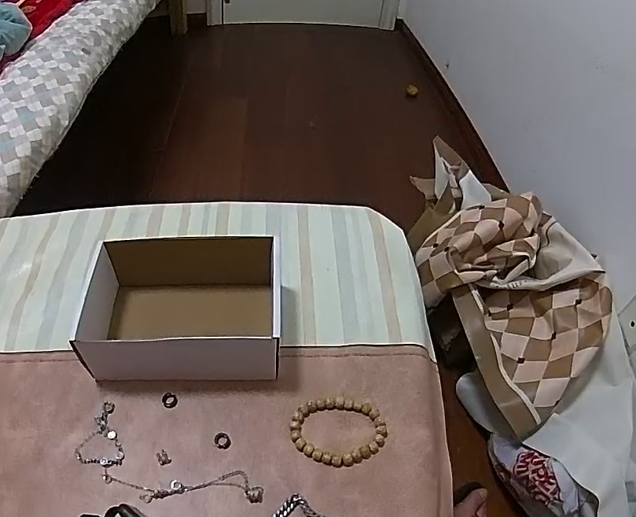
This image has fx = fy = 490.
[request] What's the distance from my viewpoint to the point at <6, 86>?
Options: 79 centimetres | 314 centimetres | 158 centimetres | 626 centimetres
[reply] 79 centimetres
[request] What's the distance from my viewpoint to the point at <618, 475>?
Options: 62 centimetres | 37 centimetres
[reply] 62 centimetres
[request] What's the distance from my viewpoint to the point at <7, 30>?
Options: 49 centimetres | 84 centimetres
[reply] 84 centimetres
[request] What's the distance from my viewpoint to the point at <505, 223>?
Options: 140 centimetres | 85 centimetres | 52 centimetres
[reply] 85 centimetres
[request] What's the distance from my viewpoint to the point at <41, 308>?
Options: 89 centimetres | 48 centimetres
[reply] 48 centimetres
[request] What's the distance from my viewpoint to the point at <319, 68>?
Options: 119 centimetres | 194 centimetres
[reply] 194 centimetres
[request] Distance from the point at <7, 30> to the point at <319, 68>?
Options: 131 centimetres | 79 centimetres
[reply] 131 centimetres
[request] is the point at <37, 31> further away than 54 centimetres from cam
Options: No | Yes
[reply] Yes
